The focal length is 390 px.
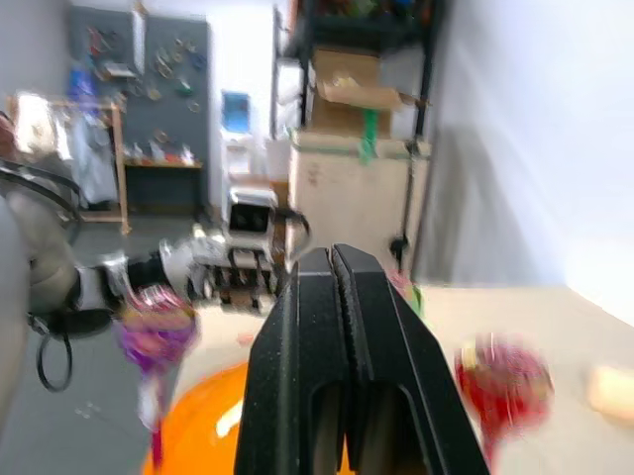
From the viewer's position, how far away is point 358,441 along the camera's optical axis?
0.063 m

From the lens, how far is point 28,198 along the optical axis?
32.6 cm

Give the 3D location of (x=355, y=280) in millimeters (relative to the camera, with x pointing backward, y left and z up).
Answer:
(-75, -9, -8)

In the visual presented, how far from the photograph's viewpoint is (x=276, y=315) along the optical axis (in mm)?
69

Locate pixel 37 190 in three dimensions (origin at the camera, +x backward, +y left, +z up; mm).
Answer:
(-333, 235, 39)

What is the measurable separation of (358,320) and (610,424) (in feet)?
1.770

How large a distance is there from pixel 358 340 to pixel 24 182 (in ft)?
1.192

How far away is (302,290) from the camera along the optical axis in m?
0.072

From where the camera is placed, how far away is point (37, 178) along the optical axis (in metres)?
0.333

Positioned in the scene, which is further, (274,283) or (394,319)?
(274,283)

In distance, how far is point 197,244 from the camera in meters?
0.392

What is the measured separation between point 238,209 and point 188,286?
0.327ft

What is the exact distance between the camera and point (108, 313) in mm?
398

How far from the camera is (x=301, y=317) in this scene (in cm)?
6.6

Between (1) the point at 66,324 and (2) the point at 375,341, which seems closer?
(2) the point at 375,341

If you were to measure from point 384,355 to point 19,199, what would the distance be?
1.189 ft

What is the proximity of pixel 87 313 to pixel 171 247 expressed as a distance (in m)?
0.104

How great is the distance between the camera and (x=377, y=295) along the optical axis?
0.072 meters

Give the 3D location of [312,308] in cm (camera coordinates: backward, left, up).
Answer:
(-6.8, 0.0, -1.3)

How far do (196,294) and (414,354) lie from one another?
1.170 feet
